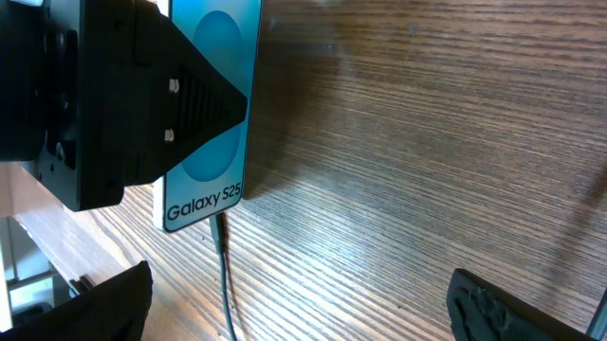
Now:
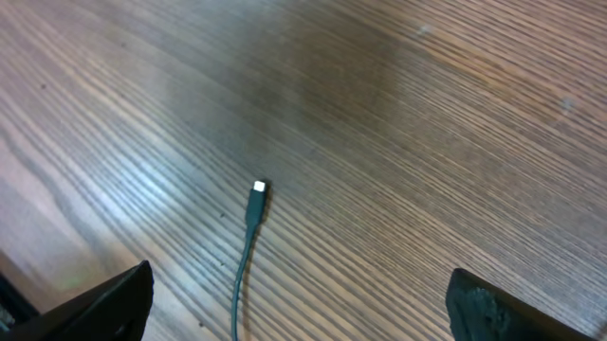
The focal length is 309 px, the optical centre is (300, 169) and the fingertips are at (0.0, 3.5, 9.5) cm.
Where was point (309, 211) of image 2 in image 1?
[251, 218]
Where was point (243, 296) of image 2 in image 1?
[234, 303]
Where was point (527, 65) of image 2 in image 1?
[362, 10]
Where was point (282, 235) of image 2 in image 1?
[241, 244]
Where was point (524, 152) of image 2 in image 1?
[391, 99]
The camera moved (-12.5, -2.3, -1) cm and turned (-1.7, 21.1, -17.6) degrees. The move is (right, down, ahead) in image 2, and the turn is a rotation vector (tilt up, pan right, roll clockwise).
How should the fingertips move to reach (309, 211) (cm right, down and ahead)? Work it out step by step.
Same point in image 1: (251, 218)
Lens distortion: small
Without the rotation = (251, 218) rotated by (1.7, -21.1, 17.6) degrees = (109, 176)
Shift in x = 109 - 309 = -200 px
Pixels from centre = 109 - 300 = -191 px
Depth = (focal length · move right - pixels from centre · move ahead) / shift = (309 · (-12.5) - (-191) · (-1)) / (-200) = (-3862.5 - 191) / (-200) = -4053.5 / (-200) = 20.3 cm
Right of the camera = (x - centre x) · depth / focal length = (309 - 300) · 20.3 / 309 = 0.6 cm
Down from the camera = (y - centre y) · depth / focal length = (211 - 169) · 20.3 / 309 = 2.8 cm
From the fingertips = (right, down, depth) - fingertips = (0.6, 2.8, 20.3) - (0.0, 3.5, 9.5) = (0.6, -0.7, 10.8) cm
Would closing now pinch that exact spot? no
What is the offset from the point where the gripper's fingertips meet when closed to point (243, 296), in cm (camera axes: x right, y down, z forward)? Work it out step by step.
Same point in image 1: (234, 303)
Lens distortion: small
Without the rotation = (234, 303) rotated by (1.7, -21.1, 17.6) degrees = (55, 267)
Shift in x = 55 - 243 = -188 px
Pixels from centre = 55 - 300 = -245 px
Depth = (focal length · move right - pixels from centre · move ahead) / shift = (309 · (-12.5) - (-245) · (-1)) / (-188) = (-3862.5 - 245) / (-188) = -4107.5 / (-188) = 21.8 cm
Right of the camera = (x - centre x) · depth / focal length = (243 - 300) · 21.8 / 309 = -4.0 cm
Down from the camera = (y - centre y) · depth / focal length = (296 - 169) · 21.8 / 309 = 9.0 cm
From the fingertips = (right, down, depth) - fingertips = (-4.0, 9.0, 21.8) - (0.0, 3.5, 9.5) = (-4.0, 5.5, 12.3) cm
Would closing now pinch that exact spot? no
